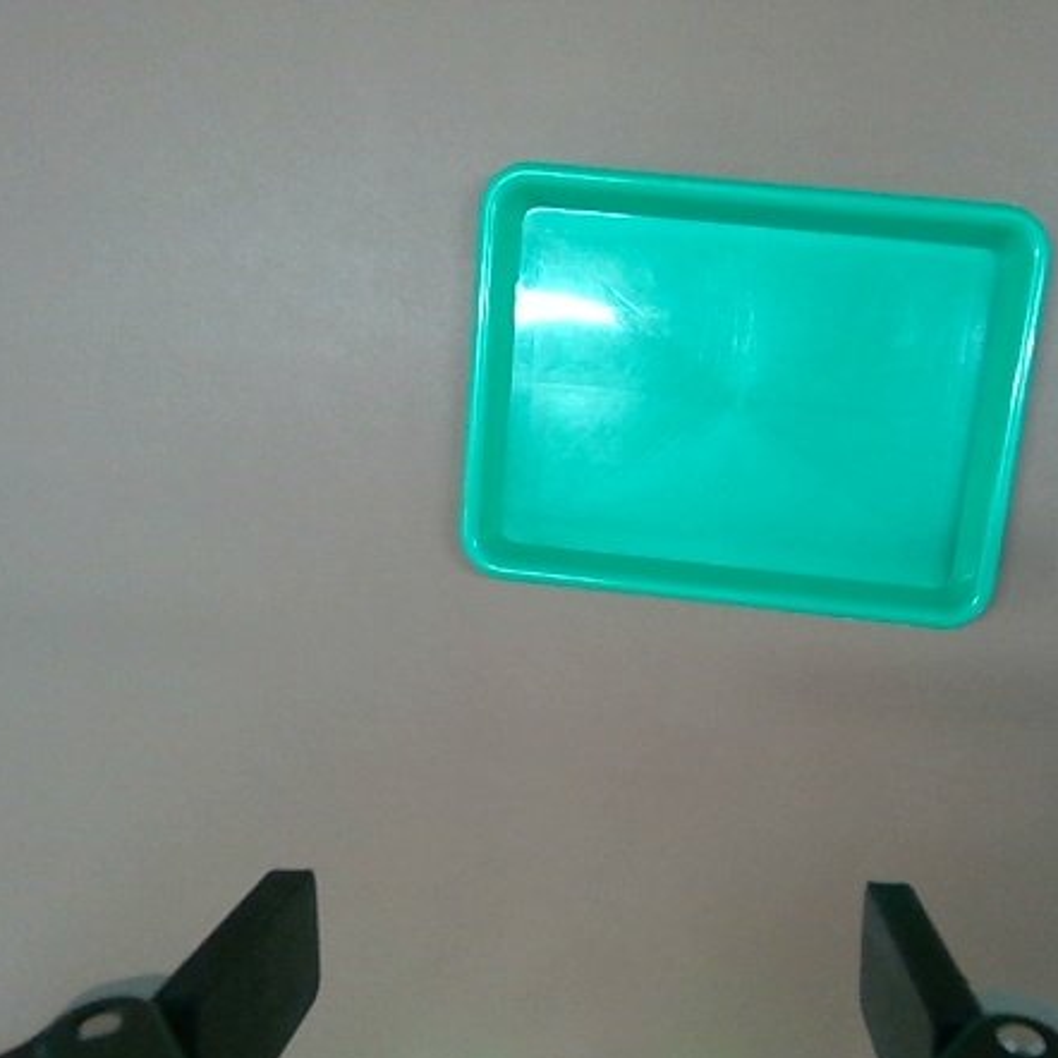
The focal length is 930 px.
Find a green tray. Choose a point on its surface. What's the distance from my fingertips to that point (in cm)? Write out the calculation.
Where the fingertips would meet: pixel (590, 935), depth ≈ 16.4 cm
Green tray: pixel (494, 360), depth ≈ 58.4 cm
Forward = object depth - fingertip depth = 58.4 - 16.4 = 42.0 cm
Right of the fingertips ≈ -8.7 cm
Down from the fingertips ≈ -20.4 cm
Straight-line distance = sqrt(forward^2 + right^2 + down^2) = sqrt(42.0^2 + (-8.7)^2 + (-20.4)^2) = 47.5 cm
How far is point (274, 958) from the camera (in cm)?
13.4
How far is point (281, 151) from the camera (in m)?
0.578
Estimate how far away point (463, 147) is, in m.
0.570
